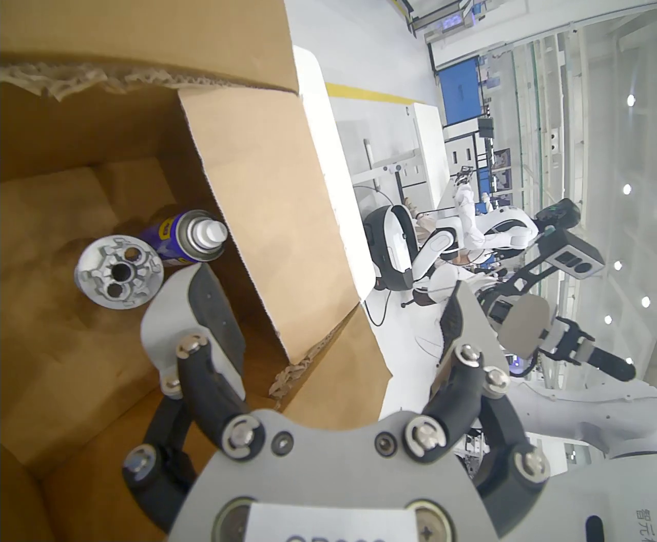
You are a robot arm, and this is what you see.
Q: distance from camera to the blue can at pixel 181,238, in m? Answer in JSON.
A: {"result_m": 0.191}
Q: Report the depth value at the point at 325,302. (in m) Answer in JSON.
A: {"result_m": 0.258}
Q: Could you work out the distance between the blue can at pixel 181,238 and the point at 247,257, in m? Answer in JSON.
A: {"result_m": 0.055}
